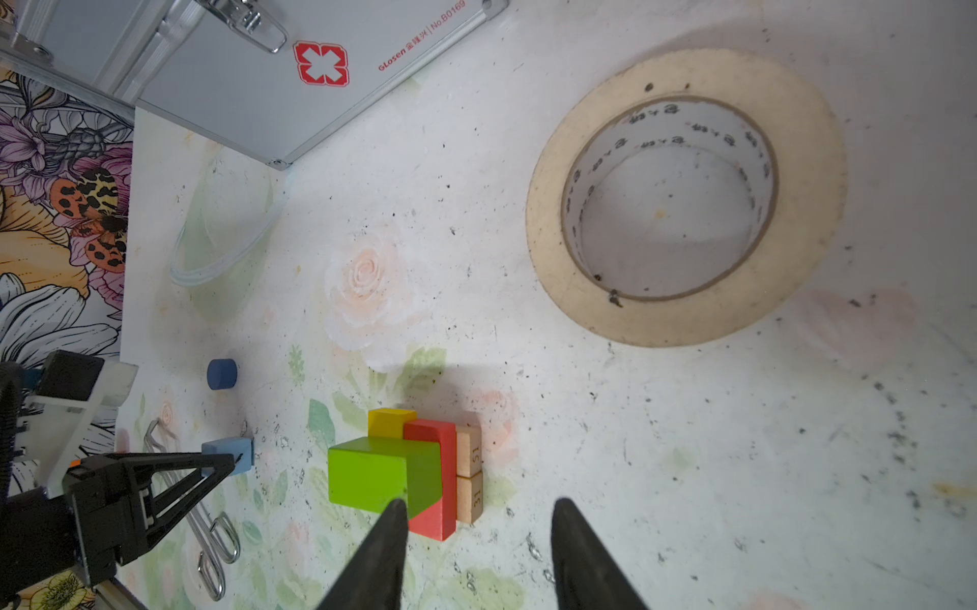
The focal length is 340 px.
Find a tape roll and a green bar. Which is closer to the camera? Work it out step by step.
Tape roll: at (724, 102), depth ≈ 13.3 cm
Green bar: at (378, 468), depth ≈ 18.0 cm
Depths: 13.3 < 18.0
Answer: tape roll
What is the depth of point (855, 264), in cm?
13.9
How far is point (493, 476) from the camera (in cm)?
21.3
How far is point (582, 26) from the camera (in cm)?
19.9
